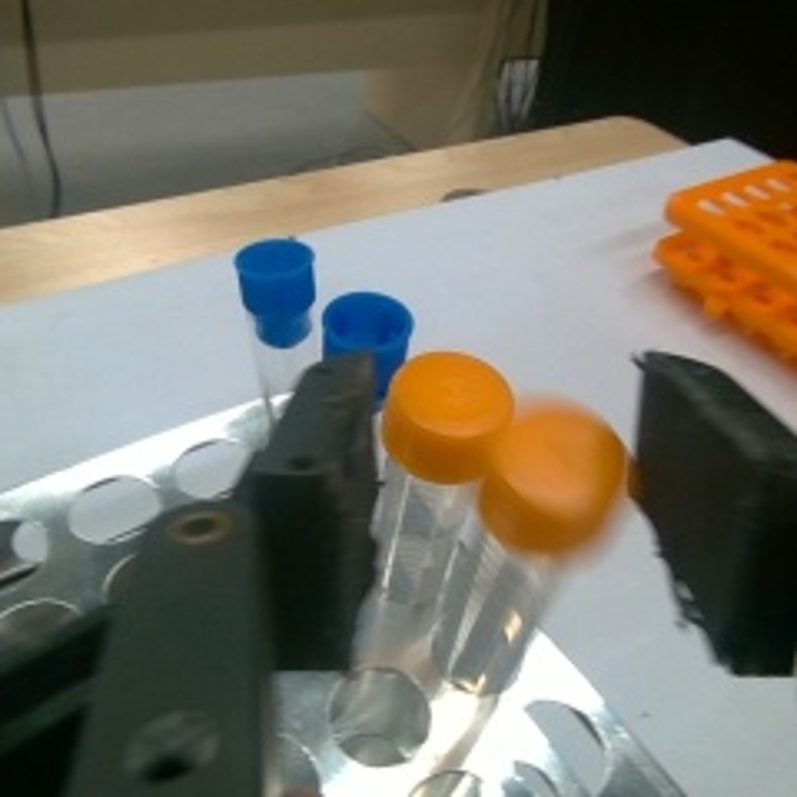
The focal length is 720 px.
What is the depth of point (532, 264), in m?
0.40
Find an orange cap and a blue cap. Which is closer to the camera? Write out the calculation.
Orange cap: pixel (453, 396), depth ≈ 11.4 cm
Blue cap: pixel (270, 260), depth ≈ 14.7 cm
Depths: 11.4 < 14.7
Closer: orange cap
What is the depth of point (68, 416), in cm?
27.1
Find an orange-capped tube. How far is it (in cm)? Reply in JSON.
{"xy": [559, 463], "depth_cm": 10.6}
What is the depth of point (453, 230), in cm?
41.6
